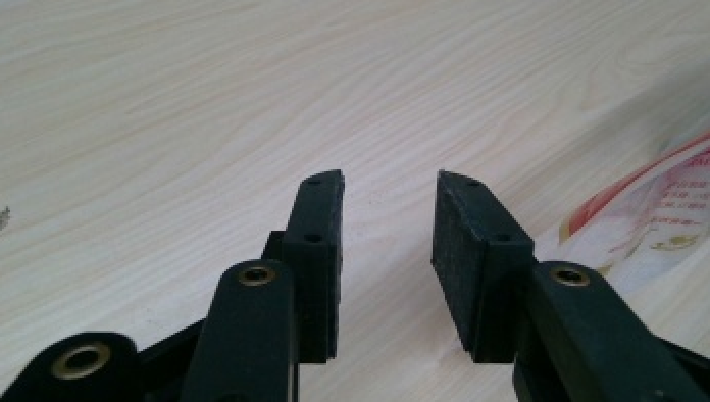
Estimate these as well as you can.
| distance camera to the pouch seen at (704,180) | 12cm |
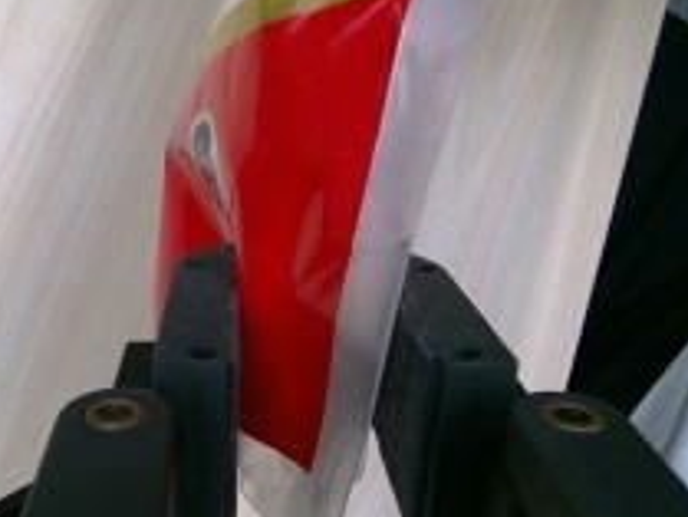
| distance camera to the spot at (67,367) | 24cm |
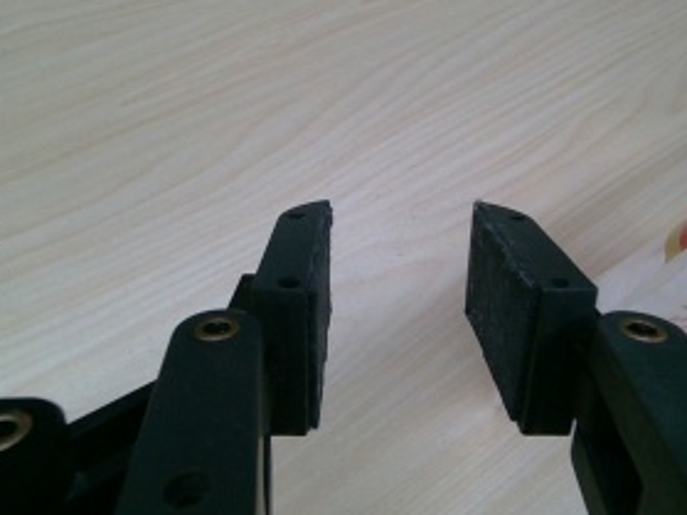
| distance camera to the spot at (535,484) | 23cm |
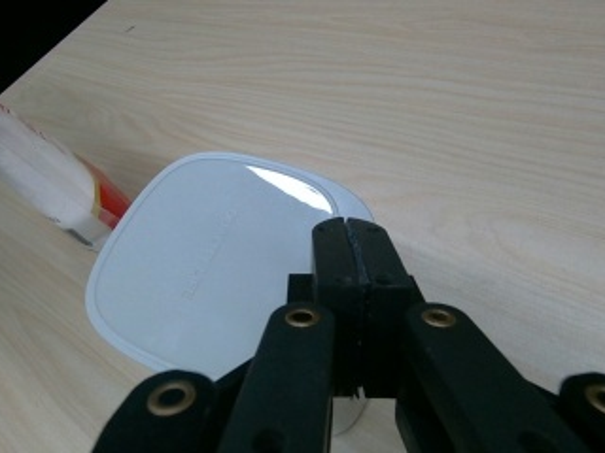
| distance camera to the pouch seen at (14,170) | 21cm |
